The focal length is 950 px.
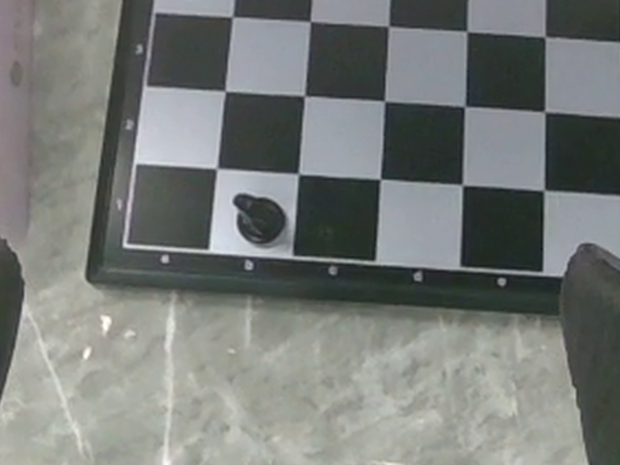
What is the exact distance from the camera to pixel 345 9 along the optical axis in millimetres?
378

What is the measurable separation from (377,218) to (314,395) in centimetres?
7.2

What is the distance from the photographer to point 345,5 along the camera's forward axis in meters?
0.378

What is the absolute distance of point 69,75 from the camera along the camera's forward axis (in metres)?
0.392

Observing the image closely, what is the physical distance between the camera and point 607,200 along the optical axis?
0.363 meters

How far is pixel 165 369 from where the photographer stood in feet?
1.216

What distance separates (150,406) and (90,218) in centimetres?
7.5

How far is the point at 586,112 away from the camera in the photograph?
369 millimetres

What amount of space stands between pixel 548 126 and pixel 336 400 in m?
0.134

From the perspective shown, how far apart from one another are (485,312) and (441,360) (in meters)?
0.025

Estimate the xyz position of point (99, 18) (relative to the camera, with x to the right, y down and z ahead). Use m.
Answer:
(-0.089, -0.091, 0.396)

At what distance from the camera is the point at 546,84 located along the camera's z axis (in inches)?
14.61

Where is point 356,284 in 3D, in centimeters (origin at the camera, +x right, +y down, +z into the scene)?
(1.7, 1.9, 35.8)

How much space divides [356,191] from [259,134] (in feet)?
0.144

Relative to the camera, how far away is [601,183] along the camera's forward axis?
0.364 meters

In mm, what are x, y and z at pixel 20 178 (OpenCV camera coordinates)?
(-114, -22, 374)

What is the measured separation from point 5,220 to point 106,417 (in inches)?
3.29

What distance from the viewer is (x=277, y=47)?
1.231 feet
